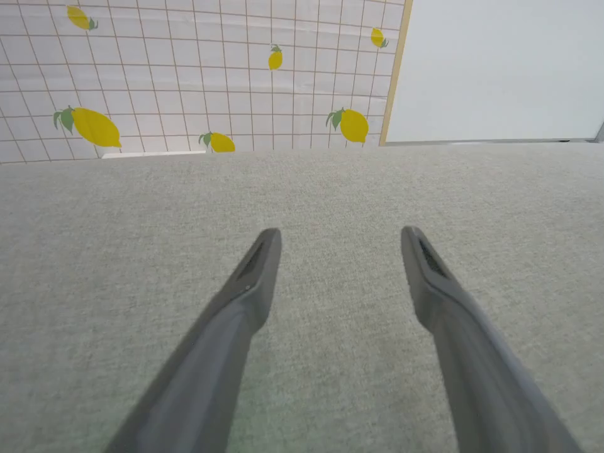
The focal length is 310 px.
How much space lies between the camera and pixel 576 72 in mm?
1011

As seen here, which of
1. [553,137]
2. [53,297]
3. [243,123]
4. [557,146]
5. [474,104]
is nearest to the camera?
[53,297]

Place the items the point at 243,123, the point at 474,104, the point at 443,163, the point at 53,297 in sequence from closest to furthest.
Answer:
the point at 53,297
the point at 443,163
the point at 243,123
the point at 474,104

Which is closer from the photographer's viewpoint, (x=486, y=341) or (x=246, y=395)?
(x=486, y=341)

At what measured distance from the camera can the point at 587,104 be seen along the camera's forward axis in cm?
110.9

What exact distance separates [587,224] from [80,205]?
331 mm

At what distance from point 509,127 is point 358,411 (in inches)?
53.42

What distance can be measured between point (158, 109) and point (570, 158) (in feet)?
2.458

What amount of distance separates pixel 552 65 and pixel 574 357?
52.11 inches

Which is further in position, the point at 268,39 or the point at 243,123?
the point at 243,123

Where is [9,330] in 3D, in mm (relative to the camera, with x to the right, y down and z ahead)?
(-113, 40, 125)

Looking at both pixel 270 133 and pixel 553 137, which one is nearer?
pixel 270 133

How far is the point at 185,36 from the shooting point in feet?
2.030

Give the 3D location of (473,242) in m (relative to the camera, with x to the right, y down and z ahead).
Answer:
(0.101, 0.009, 0.172)

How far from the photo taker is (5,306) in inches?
5.25

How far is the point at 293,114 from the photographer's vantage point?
29.82 inches

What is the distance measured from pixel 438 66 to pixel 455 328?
42.08 inches

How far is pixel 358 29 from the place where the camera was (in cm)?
66.4

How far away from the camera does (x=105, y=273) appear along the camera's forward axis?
14.8 cm

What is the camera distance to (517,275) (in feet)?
0.495

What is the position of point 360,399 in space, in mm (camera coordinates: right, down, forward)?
(20, 59, 104)

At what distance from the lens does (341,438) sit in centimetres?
9.6

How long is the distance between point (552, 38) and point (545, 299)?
4.130 ft
